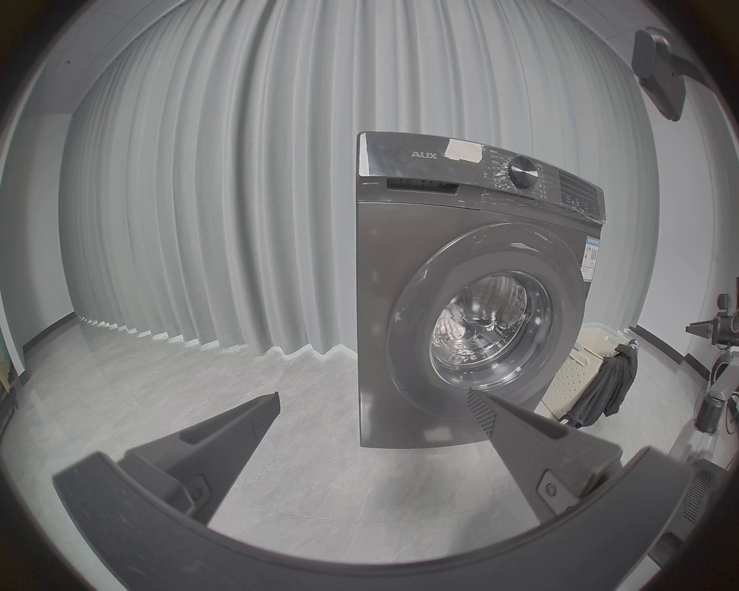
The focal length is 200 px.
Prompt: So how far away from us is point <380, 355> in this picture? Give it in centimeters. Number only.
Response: 41.9

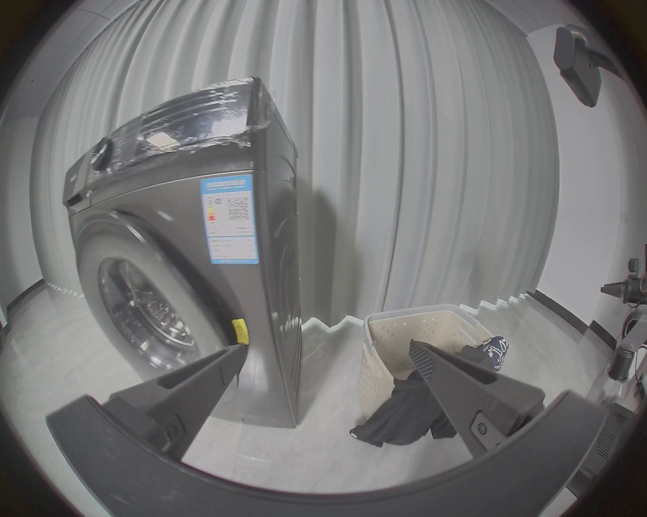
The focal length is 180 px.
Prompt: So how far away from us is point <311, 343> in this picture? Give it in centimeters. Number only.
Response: 82.8

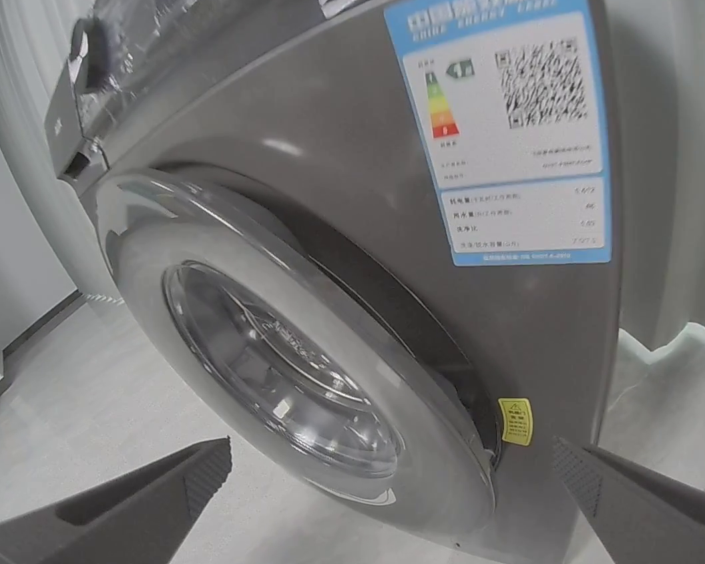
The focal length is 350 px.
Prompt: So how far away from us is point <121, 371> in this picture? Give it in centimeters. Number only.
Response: 150.5

